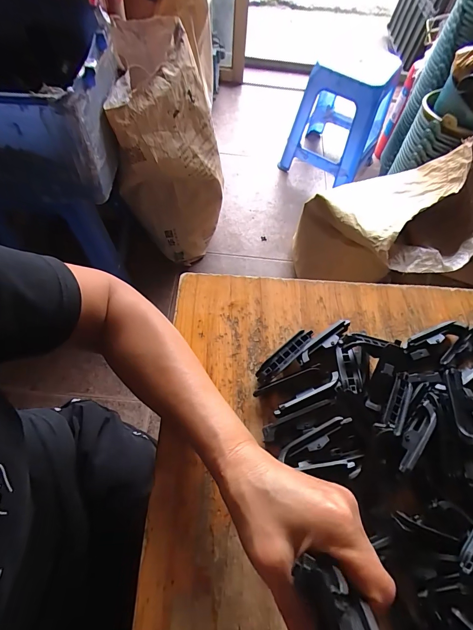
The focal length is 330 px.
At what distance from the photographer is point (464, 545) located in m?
0.258

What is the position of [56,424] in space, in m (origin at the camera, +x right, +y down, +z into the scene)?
(-0.211, 0.128, 0.390)

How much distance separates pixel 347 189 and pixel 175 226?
589 millimetres

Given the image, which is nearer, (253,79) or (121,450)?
(121,450)

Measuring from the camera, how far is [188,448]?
29.4 centimetres

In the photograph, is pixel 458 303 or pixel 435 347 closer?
pixel 435 347

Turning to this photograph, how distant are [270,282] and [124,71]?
27.54 inches

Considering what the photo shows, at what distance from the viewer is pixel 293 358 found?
1.093 feet

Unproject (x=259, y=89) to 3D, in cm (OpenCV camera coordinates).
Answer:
(12.4, -121.4, 179.0)

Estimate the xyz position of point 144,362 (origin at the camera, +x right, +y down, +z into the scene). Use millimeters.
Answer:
(-78, 40, 282)

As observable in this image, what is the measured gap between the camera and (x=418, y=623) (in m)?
0.245

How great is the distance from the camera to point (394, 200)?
101.9 centimetres

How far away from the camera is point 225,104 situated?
167.9 cm

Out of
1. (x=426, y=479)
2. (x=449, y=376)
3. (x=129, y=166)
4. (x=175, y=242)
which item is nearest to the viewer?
(x=426, y=479)

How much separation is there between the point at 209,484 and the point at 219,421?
0.084 m

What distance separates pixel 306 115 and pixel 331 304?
137.0cm

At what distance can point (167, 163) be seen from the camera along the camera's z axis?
903 millimetres

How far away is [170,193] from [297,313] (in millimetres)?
798

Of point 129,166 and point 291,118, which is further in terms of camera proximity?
point 291,118

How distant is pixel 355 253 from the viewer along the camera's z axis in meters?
1.073

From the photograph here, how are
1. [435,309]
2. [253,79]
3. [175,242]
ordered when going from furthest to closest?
[253,79] → [175,242] → [435,309]

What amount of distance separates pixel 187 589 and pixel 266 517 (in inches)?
4.84

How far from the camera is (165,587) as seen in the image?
0.835ft
